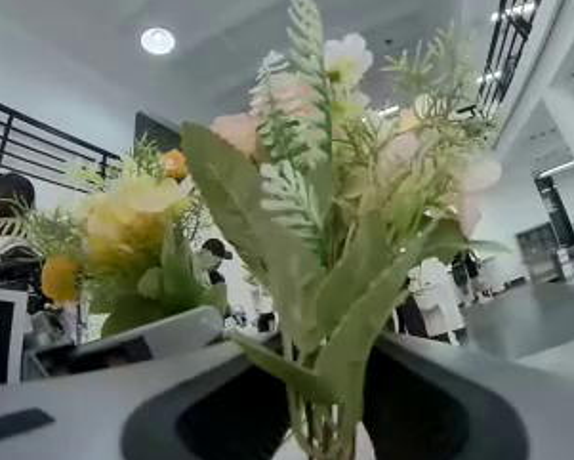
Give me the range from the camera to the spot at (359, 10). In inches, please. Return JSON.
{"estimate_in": 172.3}

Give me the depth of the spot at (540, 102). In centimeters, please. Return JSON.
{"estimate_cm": 225.2}

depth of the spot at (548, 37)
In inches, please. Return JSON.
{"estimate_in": 62.9}

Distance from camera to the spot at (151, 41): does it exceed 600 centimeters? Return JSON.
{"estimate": false}

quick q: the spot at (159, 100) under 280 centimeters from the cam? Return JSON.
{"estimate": false}

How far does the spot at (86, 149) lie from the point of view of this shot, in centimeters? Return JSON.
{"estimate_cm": 387.6}

